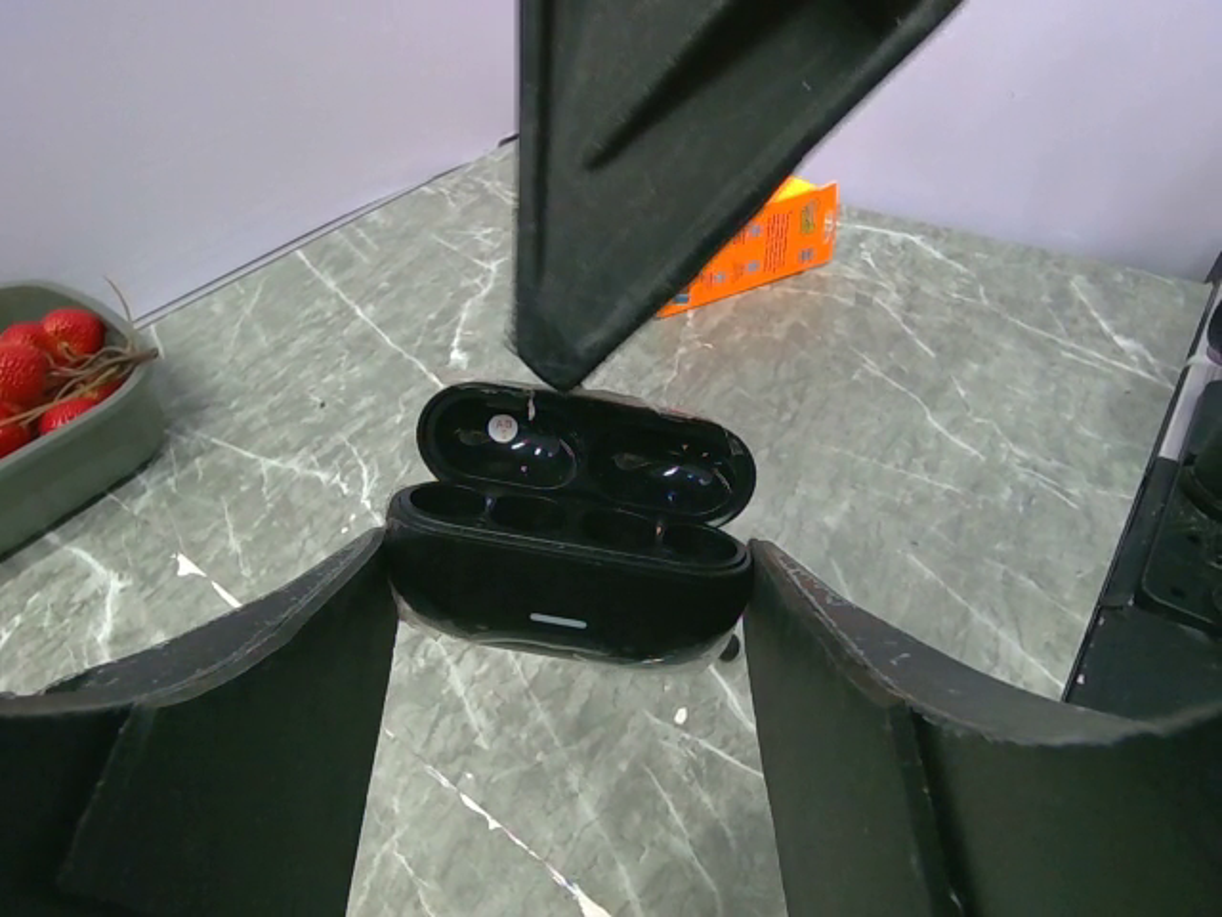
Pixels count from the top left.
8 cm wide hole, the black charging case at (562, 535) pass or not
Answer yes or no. yes
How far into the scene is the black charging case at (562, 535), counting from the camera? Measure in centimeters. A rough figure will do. 13 cm
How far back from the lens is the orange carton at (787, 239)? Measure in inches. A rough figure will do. 23 in
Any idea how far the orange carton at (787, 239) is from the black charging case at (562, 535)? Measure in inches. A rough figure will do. 20 in
